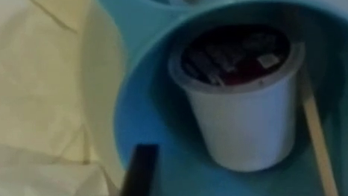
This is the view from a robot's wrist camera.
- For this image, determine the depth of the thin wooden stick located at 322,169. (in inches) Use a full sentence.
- The thin wooden stick located at 322,169 has a depth from the camera of 7.8 in.
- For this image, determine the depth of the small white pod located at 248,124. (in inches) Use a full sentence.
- The small white pod located at 248,124 has a depth from the camera of 7.7 in.
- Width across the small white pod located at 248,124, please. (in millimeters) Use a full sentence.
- The estimated width of the small white pod located at 248,124 is 43 mm.
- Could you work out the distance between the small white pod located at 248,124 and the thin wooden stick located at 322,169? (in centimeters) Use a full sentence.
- The direct distance between the small white pod located at 248,124 and the thin wooden stick located at 322,169 works out to 3.2 cm.
